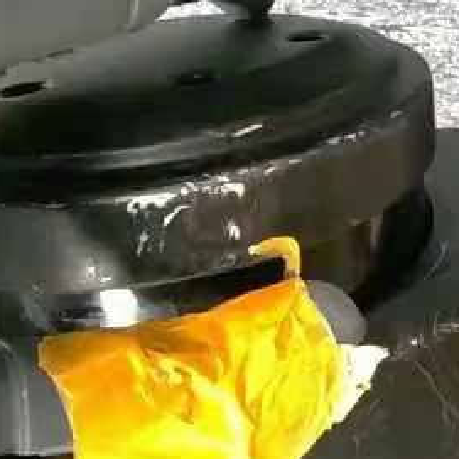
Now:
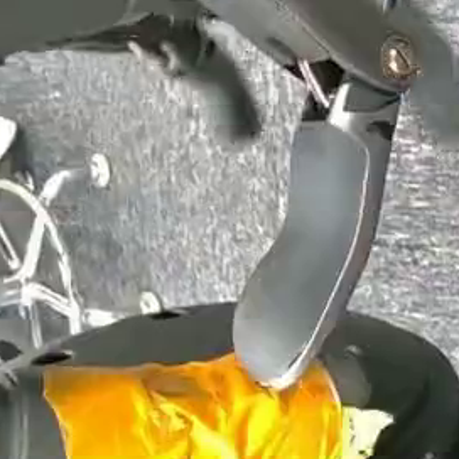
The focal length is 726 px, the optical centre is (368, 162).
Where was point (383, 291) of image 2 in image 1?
hidden
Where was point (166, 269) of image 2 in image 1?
hidden
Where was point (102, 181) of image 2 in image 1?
out of view
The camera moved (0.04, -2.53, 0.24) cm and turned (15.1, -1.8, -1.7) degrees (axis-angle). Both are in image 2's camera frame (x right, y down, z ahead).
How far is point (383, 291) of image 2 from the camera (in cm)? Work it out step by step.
In image 1: hidden, so can't triangulate
Estimated depth ≈ 73.8 cm
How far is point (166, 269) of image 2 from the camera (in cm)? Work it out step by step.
In image 1: hidden, so can't triangulate
Estimated depth ≈ 90.5 cm
